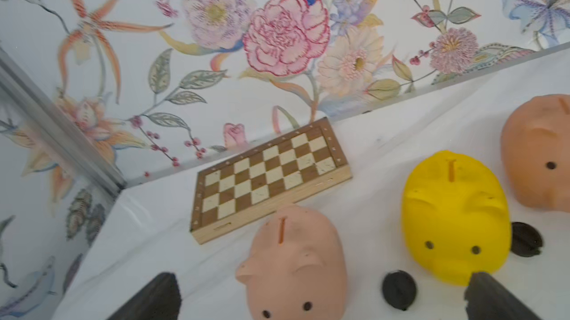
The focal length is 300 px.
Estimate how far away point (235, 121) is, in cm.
59.3
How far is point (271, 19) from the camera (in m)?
0.502
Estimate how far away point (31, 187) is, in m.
0.497
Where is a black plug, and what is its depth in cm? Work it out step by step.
Pixel: (398, 290)
Opposite edges: (382, 281), (415, 297)
Apparent size = √((415 - 382)² + (297 - 281)²) = 37 px
Real size ≈ 3.5 cm
Distance = focal length · real size / apparent size = 300 · 3.5 / 37 = 28.4 cm
